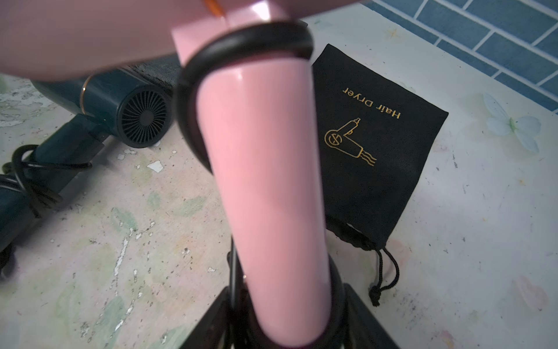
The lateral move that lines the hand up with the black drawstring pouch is 138 mm to the right.
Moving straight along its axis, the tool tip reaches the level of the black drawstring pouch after 225 mm.
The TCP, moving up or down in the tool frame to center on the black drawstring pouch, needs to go 28 mm up.
